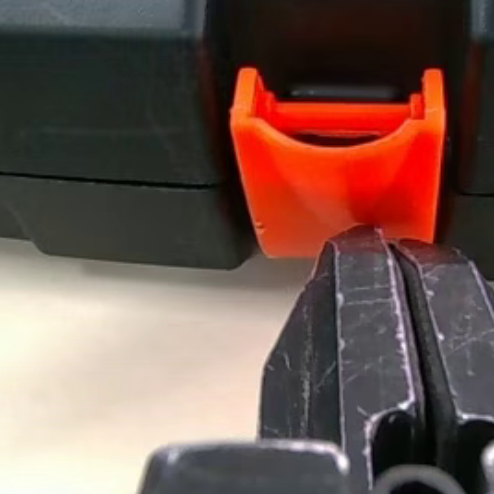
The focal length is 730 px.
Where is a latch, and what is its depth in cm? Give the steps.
Location: (336, 157)
Edges: (236, 161), (442, 163)
Size in the image = √((442 - 236)² + (163 - 161)²) = 206 px
True size ≈ 2.7 cm
Distance from the camera = focal length · true size / size in the image = 730 · 2.7 / 206 = 9.6 cm
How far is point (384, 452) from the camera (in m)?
0.061
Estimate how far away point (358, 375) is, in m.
0.064
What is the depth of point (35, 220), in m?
0.127
